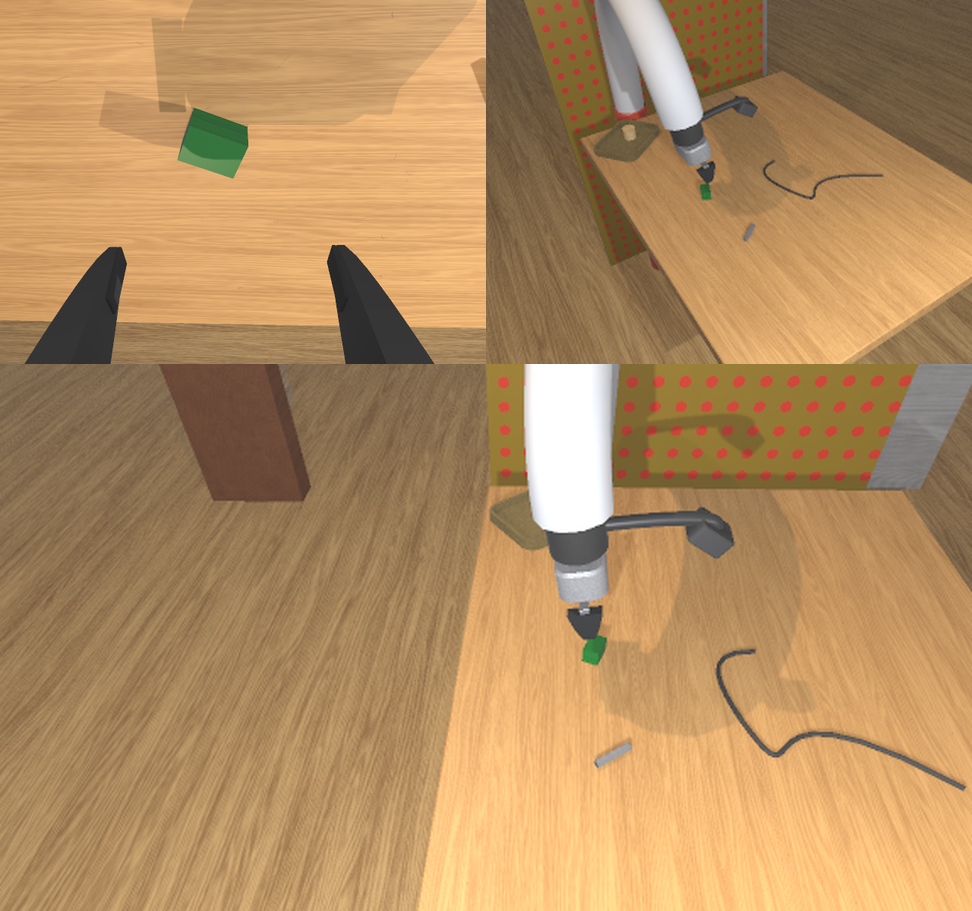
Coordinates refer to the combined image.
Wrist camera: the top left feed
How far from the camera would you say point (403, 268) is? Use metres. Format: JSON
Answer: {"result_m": 0.254}
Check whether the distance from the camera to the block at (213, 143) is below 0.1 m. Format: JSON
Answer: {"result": false}
